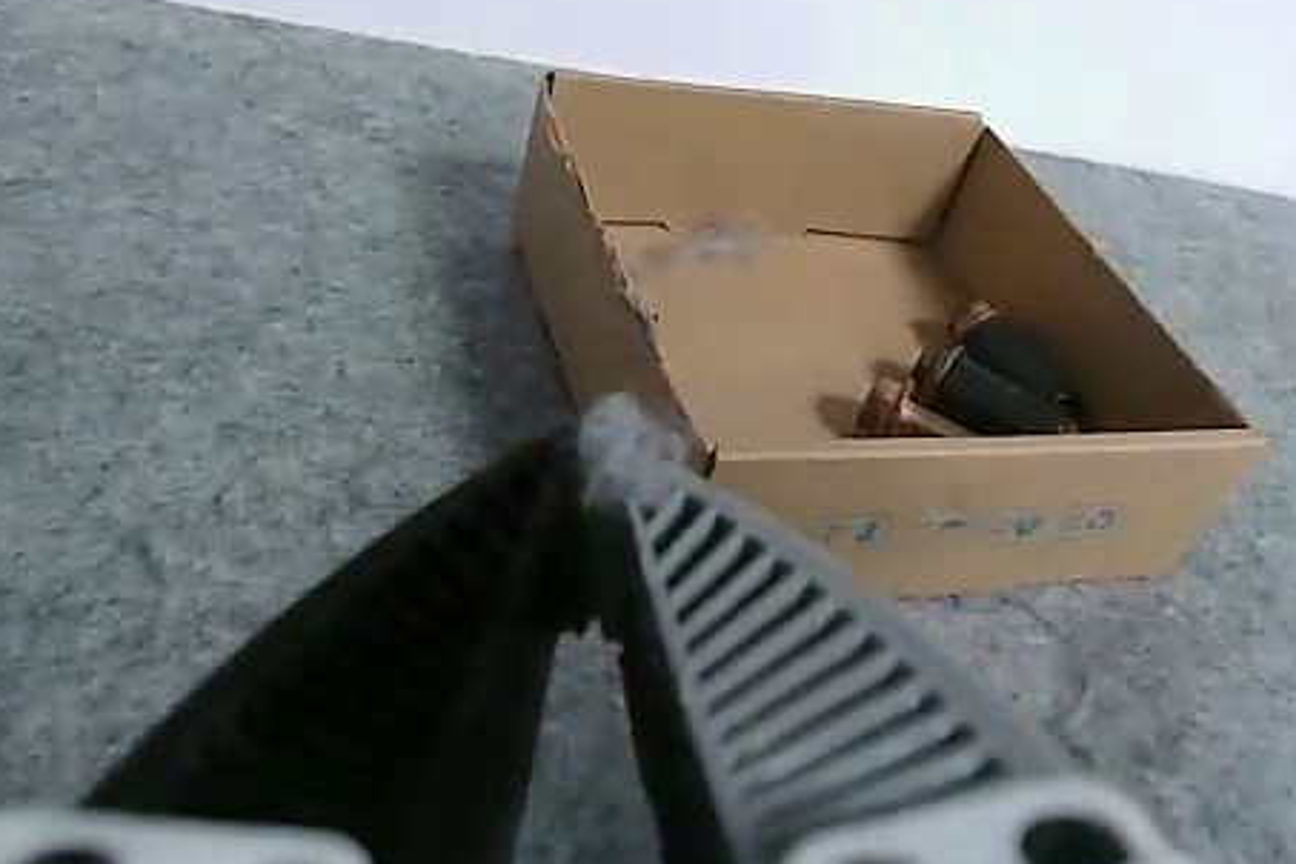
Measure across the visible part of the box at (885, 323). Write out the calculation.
Actual span ~ 20.2 cm
Endpoints: (538, 99), (1199, 526)
Apparent span = sqrt((1199 - 538)**2 + (526 - 99)**2) = 787 px
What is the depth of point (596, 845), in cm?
23.2
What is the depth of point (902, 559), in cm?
29.2
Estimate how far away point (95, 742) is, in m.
0.224
